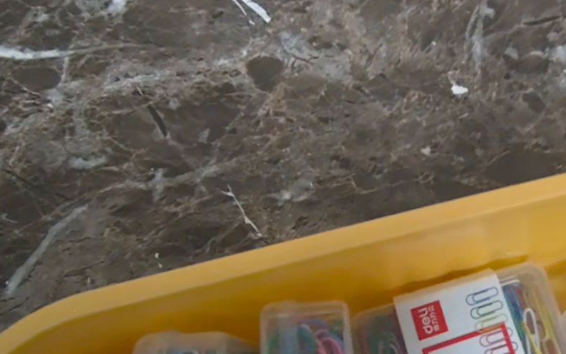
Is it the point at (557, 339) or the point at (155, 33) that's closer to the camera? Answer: The point at (557, 339).
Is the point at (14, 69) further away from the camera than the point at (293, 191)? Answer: Yes.
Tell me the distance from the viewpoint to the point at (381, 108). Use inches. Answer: 8.2 inches.
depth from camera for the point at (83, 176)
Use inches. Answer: 9.0 inches.
